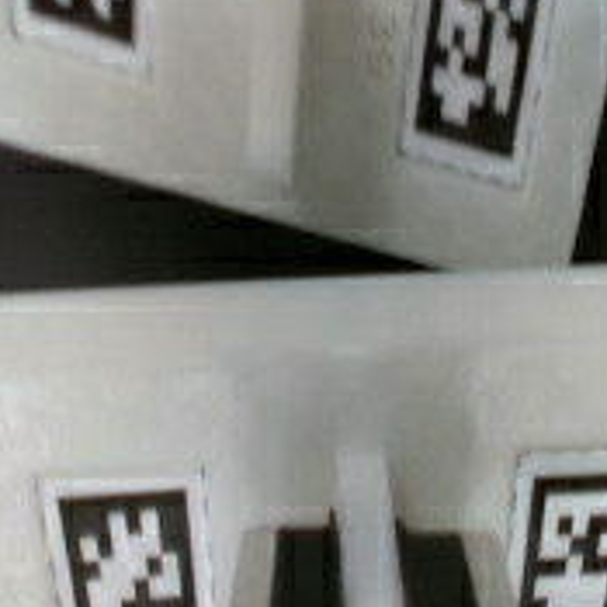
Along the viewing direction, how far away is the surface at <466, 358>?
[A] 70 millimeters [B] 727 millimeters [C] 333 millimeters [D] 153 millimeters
A

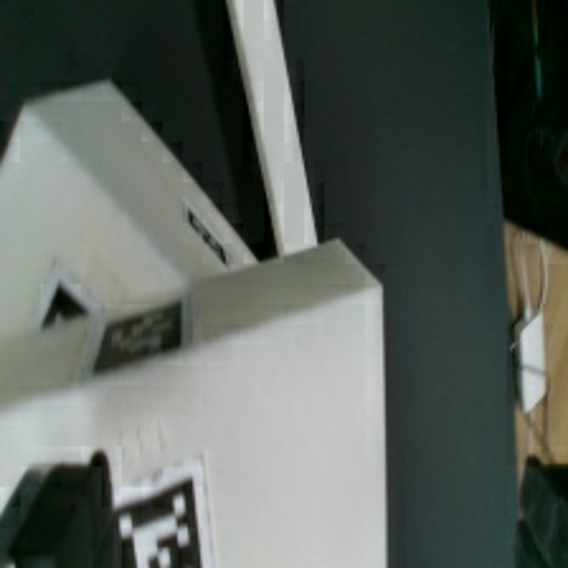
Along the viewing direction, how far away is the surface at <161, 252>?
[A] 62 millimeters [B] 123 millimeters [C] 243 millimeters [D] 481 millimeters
B

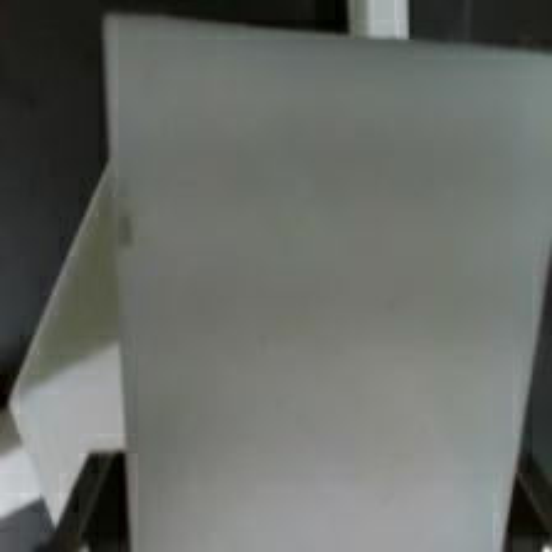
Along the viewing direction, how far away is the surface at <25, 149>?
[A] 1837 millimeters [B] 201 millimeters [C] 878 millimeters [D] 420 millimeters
B

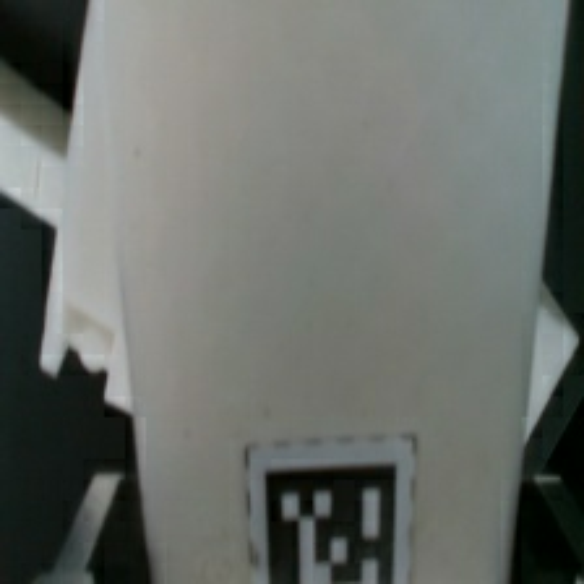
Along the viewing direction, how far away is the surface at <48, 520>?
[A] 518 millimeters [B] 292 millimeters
B

